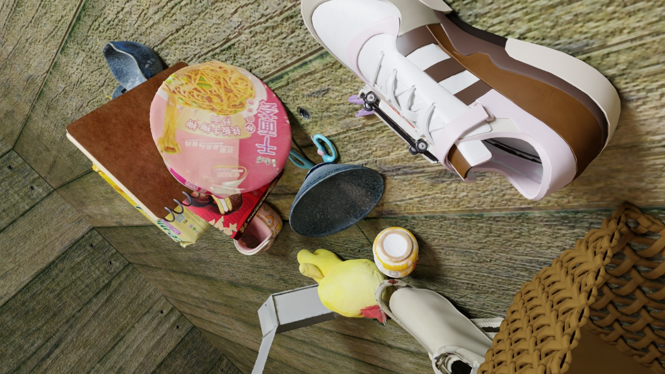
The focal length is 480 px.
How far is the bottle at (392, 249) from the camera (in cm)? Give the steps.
Edge pixels: (395, 226), (395, 278)
True span ≈ 7.4 cm
Apparent span = 278 - 226 = 52 px
Depth = focal length · true span / apparent span = 480 · 7.4 / 52 = 68.3 cm
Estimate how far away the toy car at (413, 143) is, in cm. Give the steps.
Edge pixels: (359, 93), (435, 162)
True span ≈ 10.8 cm
Apparent span = √((435 - 359)² + (162 - 93)²) = 103 px
Depth = focal length · true span / apparent span = 480 · 10.8 / 103 = 50.3 cm
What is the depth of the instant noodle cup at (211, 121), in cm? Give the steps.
Edge pixels: (150, 127), (290, 127)
True span ≈ 18.4 cm
Apparent span = 290 - 150 = 140 px
Depth = focal length · true span / apparent span = 480 · 18.4 / 140 = 63.1 cm
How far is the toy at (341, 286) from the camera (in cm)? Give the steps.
Edge pixels: (297, 258), (384, 279)
True span ≈ 15.4 cm
Apparent span = √((384 - 297)² + (279 - 258)²) = 89 px
Depth = focal length · true span / apparent span = 480 · 15.4 / 89 = 83.1 cm
